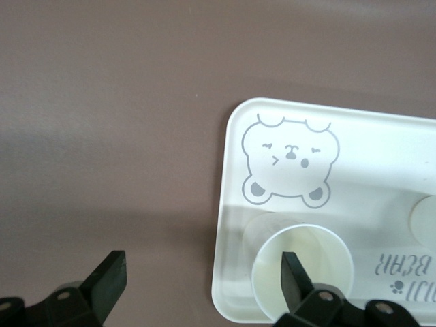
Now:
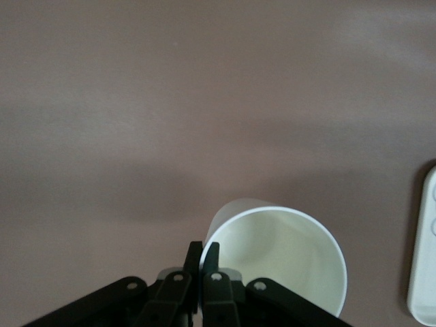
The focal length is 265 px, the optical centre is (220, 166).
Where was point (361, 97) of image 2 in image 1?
[148, 13]
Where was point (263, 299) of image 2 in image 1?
on the gripper
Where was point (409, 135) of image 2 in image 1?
[211, 67]
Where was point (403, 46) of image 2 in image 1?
out of view
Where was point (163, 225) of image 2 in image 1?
out of view
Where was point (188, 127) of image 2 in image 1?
out of view
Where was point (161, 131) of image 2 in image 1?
out of view
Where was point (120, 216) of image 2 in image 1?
out of view
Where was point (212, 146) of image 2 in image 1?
out of view
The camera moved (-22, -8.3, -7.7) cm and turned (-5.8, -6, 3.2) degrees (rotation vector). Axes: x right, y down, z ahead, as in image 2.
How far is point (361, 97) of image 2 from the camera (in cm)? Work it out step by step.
In image 1: (148, 13)
Lens distortion: small
With the camera's turn undone = (148, 13) rotated by (5.8, 6, -3.2) degrees = (164, -17)
Shift in x = 164 - 361 = -197 px
Pixels from centre = 164 - 220 = -56 px
Depth = (focal length * move right - pixels from centre * move ahead) / shift = (265 * (-22) - (-56) * (-7.7)) / (-197) = (-5830 - 431.2) / (-197) = -6261.2 / (-197) = 31.8 cm
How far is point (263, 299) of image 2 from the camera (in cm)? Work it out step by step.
In image 1: it moves with the camera, so can't triangulate
Estimated depth: about 10.2 cm
